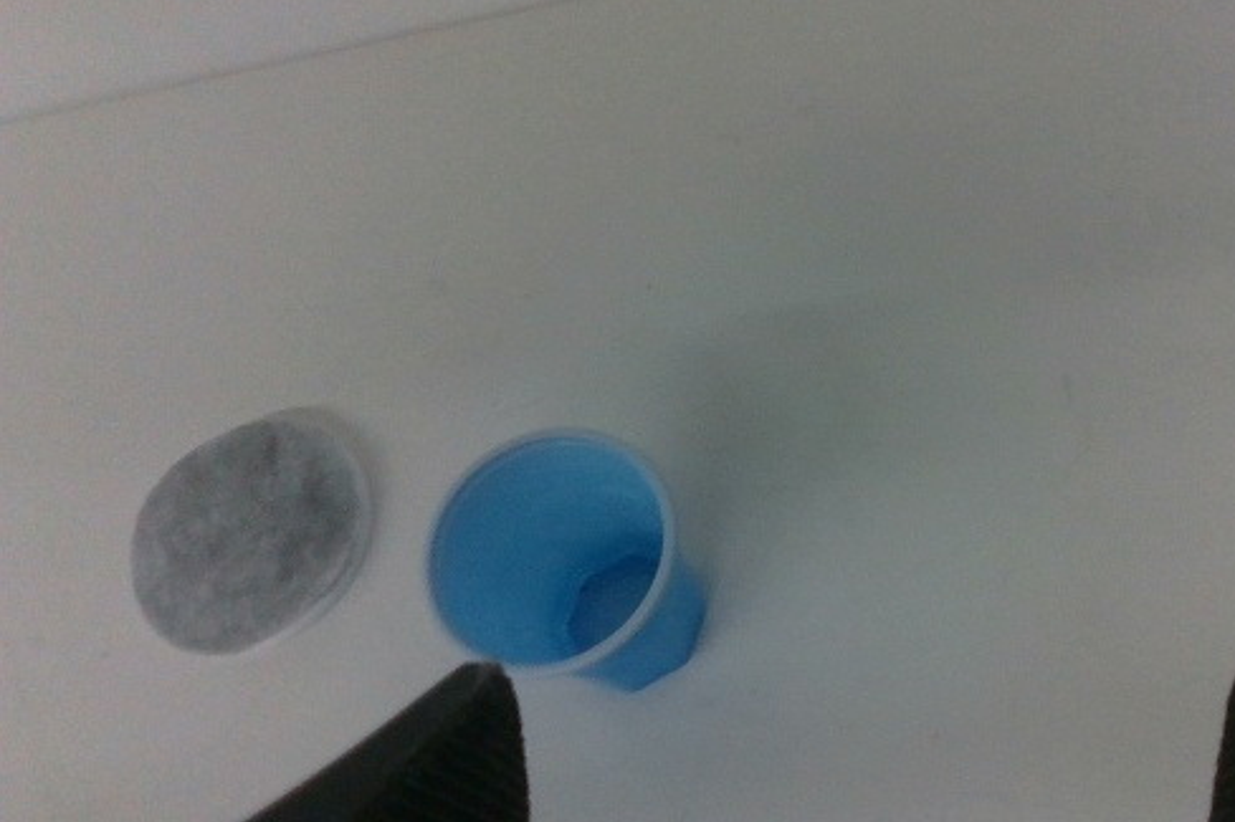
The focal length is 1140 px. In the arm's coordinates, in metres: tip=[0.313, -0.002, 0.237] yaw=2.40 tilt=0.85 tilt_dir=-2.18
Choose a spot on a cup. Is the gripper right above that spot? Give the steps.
Cup: pixel (568, 562)
Spot straight below the gripper: below the picture
Error right in the picture ~ -0.115 m
Error up in the picture ~ 0.114 m
Picture right, in the arm's axes = (cos(yaw), sin(yaw)) = (cos(2.40), sin(2.40)) = (-0.737, 0.675)
Picture up, in the arm's axes = (-sin(yaw), cos(yaw)) = (-0.675, -0.737)
Move = error right * picture right + error up * picture up = -0.115 * (-0.737, 0.675) + 0.114 * (-0.675, -0.737) = (0.008, -0.162) m
Goal = tip + move = (0.313, -0.002) + (0.008, -0.162) = (0.321, -0.164) m
Distance to move = sqrt(0.008**2 + (-0.162)**2) = 0.162 m
Lined up (within 0.02 m)? 0.162 >= 0.02, so no
